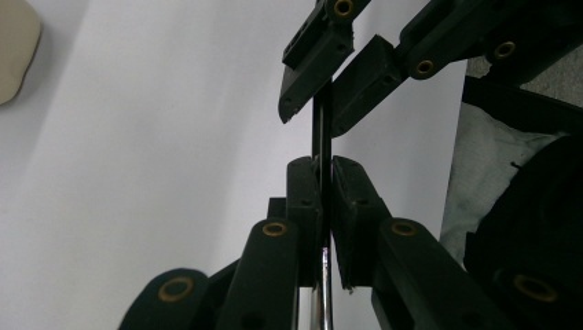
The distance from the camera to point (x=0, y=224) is 19 cm.
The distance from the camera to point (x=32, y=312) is 18 cm.
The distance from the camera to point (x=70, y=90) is 21 cm.
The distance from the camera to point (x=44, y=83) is 21 cm.
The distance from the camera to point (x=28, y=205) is 19 cm.
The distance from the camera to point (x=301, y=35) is 11 cm.
